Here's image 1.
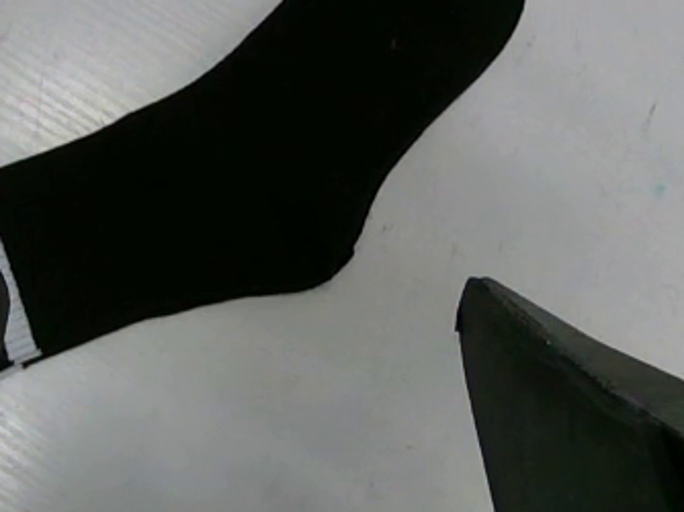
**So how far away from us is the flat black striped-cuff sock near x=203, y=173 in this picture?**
30.3 centimeters

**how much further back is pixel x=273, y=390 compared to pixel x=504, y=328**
18.6 centimeters

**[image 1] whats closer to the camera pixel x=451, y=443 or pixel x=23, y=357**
pixel x=23, y=357

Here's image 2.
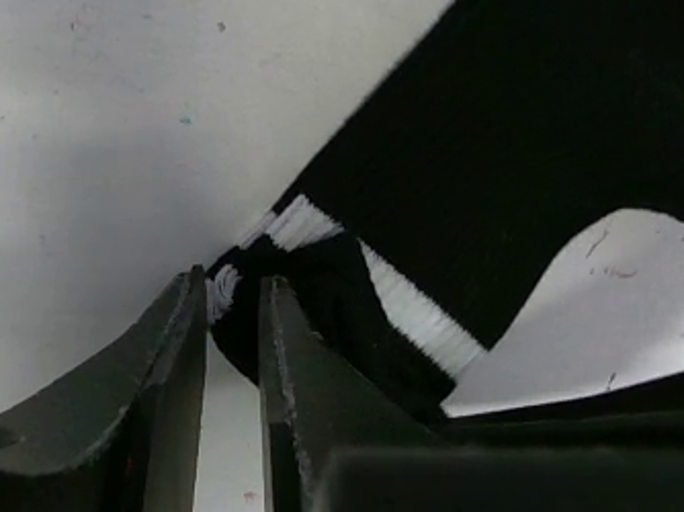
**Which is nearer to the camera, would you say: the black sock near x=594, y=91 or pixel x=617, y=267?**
the black sock near x=594, y=91

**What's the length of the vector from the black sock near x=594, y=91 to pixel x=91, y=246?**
11.2 centimeters

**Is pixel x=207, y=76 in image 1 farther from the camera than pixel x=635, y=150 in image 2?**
yep

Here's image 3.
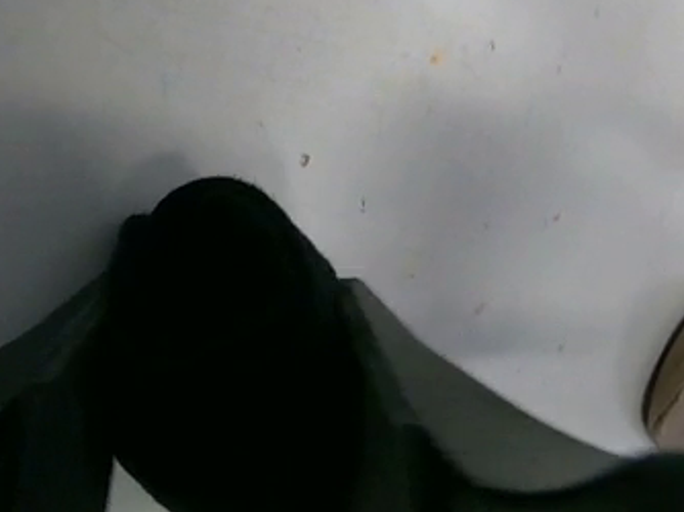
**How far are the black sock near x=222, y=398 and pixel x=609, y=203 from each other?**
20.5 centimeters

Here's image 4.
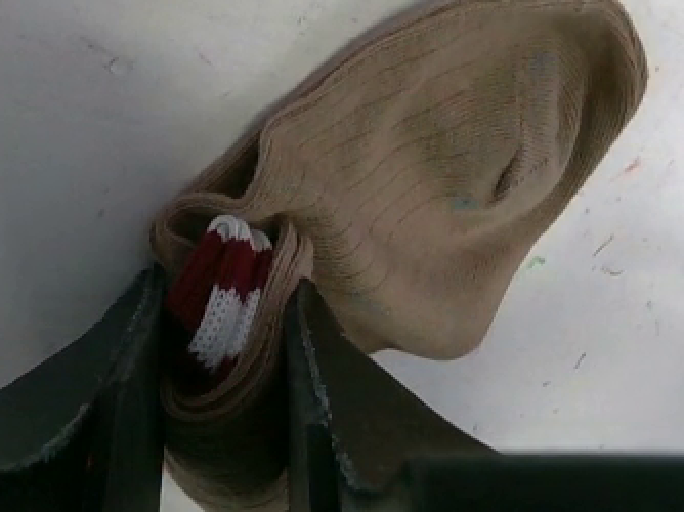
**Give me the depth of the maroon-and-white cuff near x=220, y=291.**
13.3 centimeters

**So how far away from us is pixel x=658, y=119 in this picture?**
22.8 centimeters

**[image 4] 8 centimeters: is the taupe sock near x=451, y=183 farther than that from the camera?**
yep

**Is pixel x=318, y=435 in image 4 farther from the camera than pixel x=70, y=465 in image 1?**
nope

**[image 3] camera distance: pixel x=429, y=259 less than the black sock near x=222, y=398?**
nope

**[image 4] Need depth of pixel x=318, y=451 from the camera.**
7.6 centimeters

